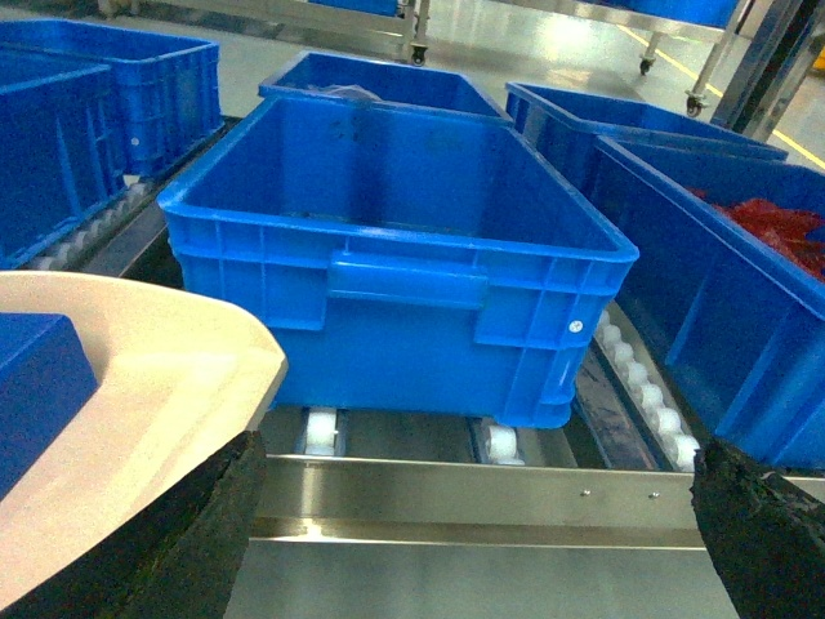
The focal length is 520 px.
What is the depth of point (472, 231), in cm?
77.2
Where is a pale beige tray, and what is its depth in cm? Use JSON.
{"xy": [190, 370], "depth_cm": 28.3}
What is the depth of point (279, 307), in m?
0.353
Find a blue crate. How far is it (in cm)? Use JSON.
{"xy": [426, 267], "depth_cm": 33.3}
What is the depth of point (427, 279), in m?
0.332
